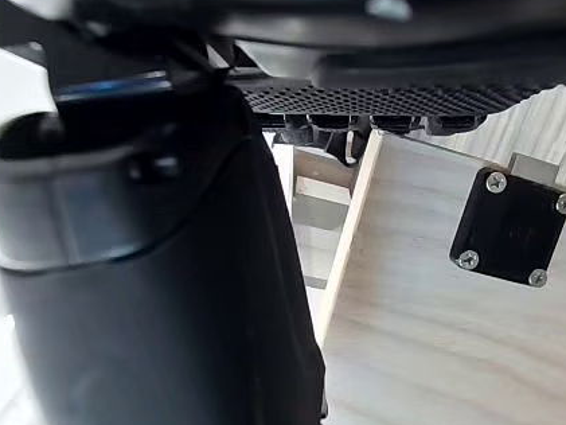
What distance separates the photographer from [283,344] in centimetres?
6.2

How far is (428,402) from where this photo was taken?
0.214m

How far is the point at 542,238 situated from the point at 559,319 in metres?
0.050

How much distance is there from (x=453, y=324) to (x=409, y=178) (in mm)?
85

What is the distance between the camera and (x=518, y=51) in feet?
0.170

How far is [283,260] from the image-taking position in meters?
0.064

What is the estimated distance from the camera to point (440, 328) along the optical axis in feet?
0.676

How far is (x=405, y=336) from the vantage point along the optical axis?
206 millimetres

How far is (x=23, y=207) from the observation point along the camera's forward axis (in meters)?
0.048

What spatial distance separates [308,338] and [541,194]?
177mm

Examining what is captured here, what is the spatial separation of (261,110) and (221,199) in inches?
1.66

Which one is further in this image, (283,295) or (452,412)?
(452,412)

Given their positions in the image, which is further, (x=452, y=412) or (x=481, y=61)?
(x=452, y=412)

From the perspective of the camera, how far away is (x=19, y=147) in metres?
0.049

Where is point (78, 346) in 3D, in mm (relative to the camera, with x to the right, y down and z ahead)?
(-25, 16, 53)

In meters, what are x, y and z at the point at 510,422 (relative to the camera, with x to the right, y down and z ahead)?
(0.131, 0.122, 0.219)

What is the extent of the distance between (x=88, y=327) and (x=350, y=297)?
0.163 metres

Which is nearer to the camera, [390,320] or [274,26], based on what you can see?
[274,26]

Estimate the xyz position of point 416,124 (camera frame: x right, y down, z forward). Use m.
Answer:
(0.040, -0.027, 0.118)

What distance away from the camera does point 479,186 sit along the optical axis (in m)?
0.190
